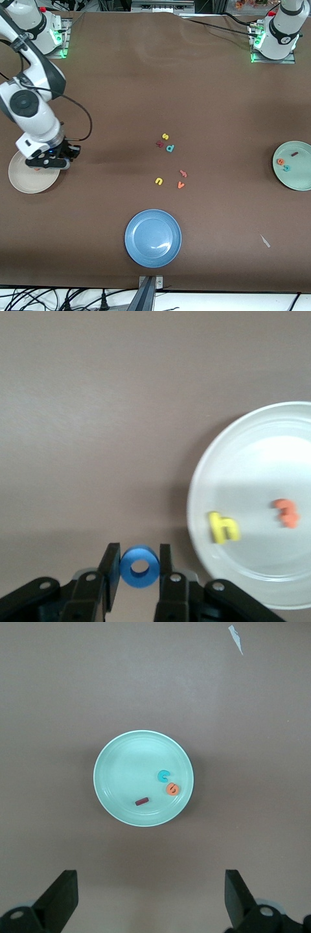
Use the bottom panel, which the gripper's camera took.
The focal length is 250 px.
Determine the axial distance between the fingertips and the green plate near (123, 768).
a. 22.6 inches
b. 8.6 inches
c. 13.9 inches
c
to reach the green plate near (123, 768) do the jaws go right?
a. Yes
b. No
b
